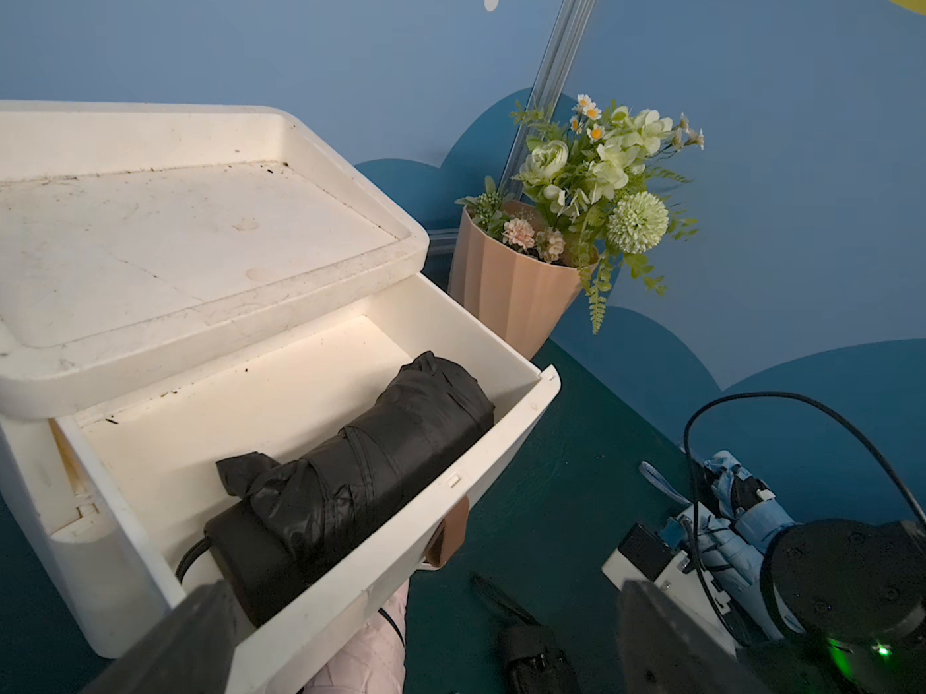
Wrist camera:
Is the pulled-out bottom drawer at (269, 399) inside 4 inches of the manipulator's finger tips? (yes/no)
no
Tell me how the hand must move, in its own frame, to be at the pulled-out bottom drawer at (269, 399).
left by 4.1 inches, down by 3.2 inches and forward by 7.0 inches
